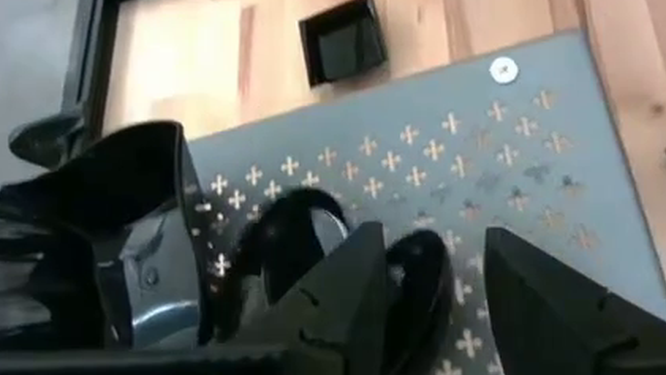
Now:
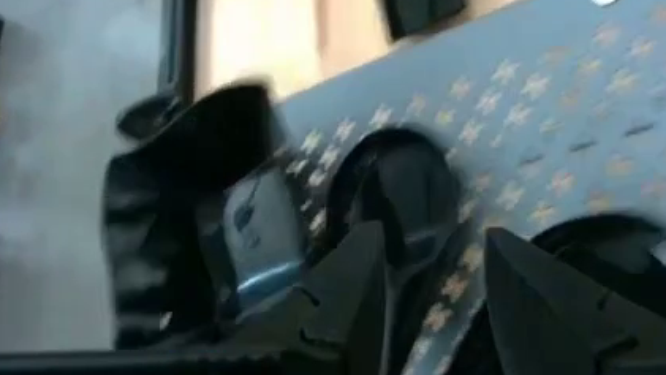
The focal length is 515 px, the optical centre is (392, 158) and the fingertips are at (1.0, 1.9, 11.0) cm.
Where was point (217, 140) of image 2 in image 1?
[124, 175]
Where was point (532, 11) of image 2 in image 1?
[438, 82]
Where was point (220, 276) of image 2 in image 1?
[114, 312]
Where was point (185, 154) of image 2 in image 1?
[87, 187]
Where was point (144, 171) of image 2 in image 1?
[39, 202]
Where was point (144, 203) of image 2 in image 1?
[34, 234]
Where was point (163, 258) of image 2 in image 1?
[50, 295]
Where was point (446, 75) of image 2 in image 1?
[356, 132]
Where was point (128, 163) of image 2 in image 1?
[22, 193]
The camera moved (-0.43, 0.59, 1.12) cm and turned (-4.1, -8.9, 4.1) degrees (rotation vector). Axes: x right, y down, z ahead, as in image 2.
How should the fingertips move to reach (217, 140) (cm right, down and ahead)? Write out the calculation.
In image 1: (124, 175)
Lens distortion: small, but the shift is too small to rely on once the turn is undone
Depth ≈ 19.7 cm
Right of the camera = (x − centre x) × depth / focal length = (217 − 392) × 19.7 / 515 = -6.7 cm
Down from the camera = (y − centre y) × depth / focal length = (140 − 158) × 19.7 / 515 = -0.7 cm
Offset = (right, down, depth) − fingertips = (-6.7, -0.7, 19.7) − (1.0, 1.9, 11.0) = (-7.7, -2.6, 8.7) cm
Between the fingers? no
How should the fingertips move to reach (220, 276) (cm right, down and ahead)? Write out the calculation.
In image 1: (114, 312)
Lens distortion: small
With the camera's turn undone = (114, 312) rotated by (4.1, 8.9, -4.1) degrees = (223, 279)
Shift in x = 223 − 220 = 3 px, too small to triangulate
Depth ≈ 19.5 cm
Right of the camera = (x − centre x) × depth / focal length = (220 − 392) × 19.5 / 515 = -6.5 cm
Down from the camera = (y − centre y) × depth / focal length = (276 − 158) × 19.5 / 515 = 4.5 cm
Offset = (right, down, depth) − fingertips = (-6.5, 4.5, 19.5) − (1.0, 1.9, 11.0) = (-7.5, 2.6, 8.5) cm
Between the fingers? no
